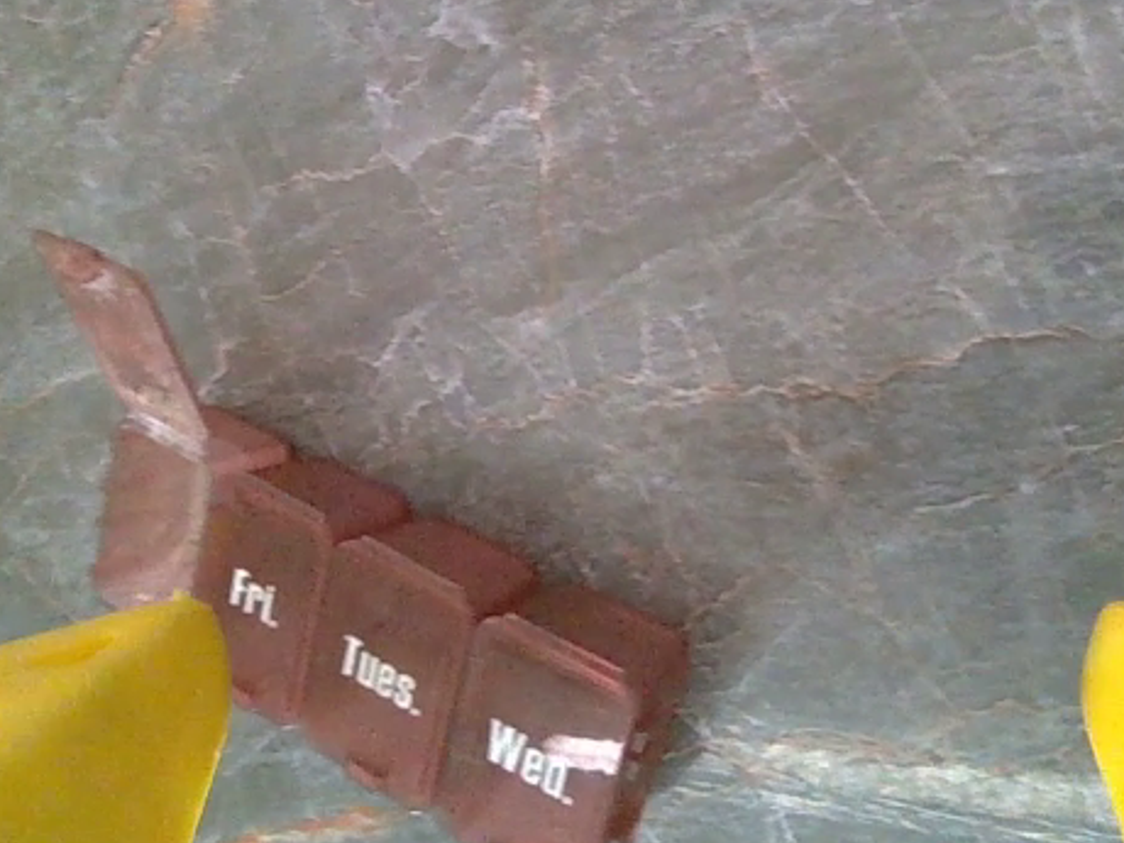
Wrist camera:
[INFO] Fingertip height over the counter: 55 millimetres.
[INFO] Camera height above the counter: 138 millimetres.
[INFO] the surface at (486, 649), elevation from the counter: 22 millimetres.
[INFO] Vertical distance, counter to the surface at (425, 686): 23 millimetres.
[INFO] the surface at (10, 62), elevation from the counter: 0 millimetres.
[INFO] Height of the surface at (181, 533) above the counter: 17 millimetres.
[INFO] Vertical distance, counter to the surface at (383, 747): 22 millimetres.
